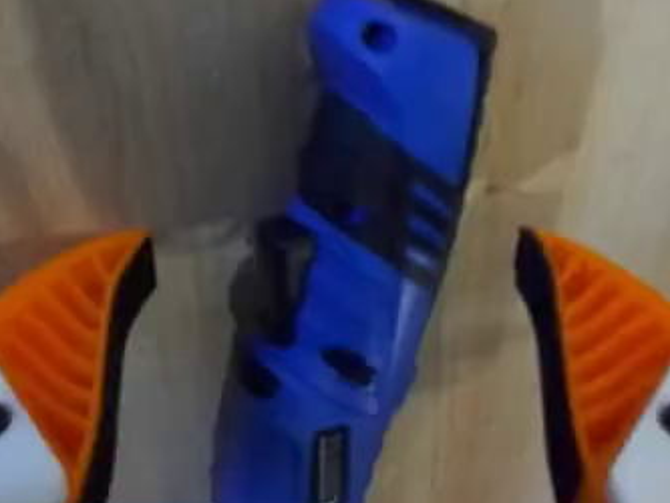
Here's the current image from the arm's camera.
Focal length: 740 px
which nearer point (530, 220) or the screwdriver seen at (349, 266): screwdriver seen at (349, 266)
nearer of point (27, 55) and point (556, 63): point (27, 55)
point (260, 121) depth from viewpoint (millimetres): 187
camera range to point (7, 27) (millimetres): 156
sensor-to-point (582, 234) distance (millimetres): 245
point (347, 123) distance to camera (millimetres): 156
